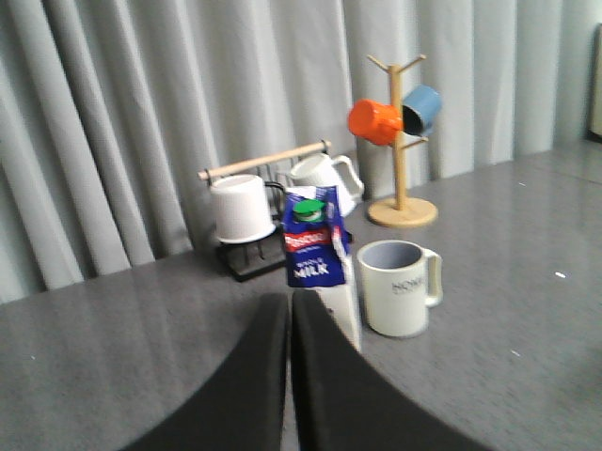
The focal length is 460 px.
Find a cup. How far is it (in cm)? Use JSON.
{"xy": [400, 272], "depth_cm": 54.9}
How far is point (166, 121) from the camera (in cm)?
83.7
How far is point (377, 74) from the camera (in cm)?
91.1
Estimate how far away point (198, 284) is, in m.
0.77
